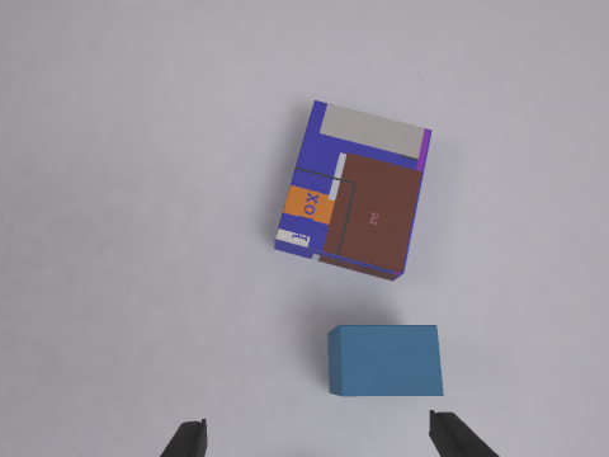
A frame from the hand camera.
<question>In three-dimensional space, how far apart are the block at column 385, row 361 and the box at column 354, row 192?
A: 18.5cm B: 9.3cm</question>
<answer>B</answer>
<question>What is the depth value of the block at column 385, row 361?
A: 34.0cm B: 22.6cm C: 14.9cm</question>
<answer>B</answer>
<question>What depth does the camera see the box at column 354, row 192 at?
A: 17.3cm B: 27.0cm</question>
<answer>B</answer>
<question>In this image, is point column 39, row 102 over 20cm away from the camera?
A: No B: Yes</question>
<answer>B</answer>
